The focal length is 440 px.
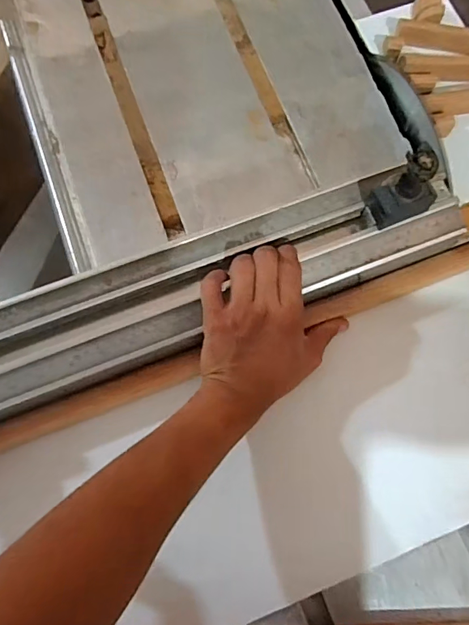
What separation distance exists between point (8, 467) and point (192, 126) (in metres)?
0.380

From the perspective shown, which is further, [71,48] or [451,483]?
[71,48]

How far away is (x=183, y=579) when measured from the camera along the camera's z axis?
38.2 centimetres

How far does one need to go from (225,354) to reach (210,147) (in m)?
0.243

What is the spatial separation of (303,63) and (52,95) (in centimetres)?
28.5

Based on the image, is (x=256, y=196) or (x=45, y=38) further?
(x=45, y=38)

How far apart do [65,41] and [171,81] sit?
0.458ft

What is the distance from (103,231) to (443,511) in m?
0.414

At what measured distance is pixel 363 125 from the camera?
0.471 m

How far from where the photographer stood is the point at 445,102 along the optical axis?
1.511ft

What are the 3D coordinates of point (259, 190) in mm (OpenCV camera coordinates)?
(27, -129, 462)

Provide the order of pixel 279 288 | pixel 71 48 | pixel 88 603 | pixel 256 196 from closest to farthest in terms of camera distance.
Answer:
pixel 88 603 < pixel 279 288 < pixel 256 196 < pixel 71 48

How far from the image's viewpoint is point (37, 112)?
20.70 inches

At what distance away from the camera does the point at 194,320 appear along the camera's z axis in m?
0.374

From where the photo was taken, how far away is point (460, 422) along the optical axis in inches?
15.50

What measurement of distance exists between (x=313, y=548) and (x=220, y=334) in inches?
7.94

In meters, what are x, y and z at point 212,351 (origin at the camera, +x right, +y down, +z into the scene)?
(-0.018, 0.031, 0.365)

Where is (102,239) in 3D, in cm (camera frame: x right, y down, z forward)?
(-13.4, -7.4, 45.8)

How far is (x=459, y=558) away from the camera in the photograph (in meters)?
0.369

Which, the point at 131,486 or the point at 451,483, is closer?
the point at 131,486

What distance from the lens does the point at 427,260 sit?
41.6 centimetres

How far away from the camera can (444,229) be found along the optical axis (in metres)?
0.380

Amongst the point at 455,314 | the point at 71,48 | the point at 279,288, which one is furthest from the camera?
the point at 71,48
